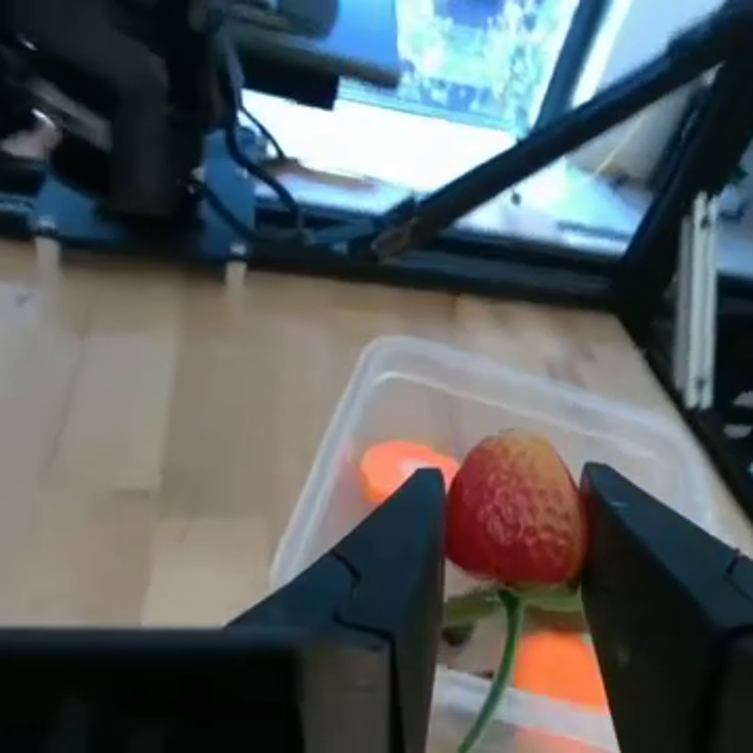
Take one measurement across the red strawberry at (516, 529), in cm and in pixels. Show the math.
True size ≈ 2.3 cm
Edges: (516, 429), (516, 584)
Size in pixels = 584 − 429 = 155 px
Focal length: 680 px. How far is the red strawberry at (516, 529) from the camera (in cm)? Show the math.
Depth = focal length × true size ÷ size in pixels = 680 × 2.3 ÷ 155 = 10.1 cm
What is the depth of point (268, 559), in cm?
28.9
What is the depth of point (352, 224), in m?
0.47
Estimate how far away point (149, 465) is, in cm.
30.8
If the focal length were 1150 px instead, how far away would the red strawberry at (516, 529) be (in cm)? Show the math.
Depth = focal length × true size ÷ size in pixels = 1150 × 2.3 ÷ 155 = 17.1 cm
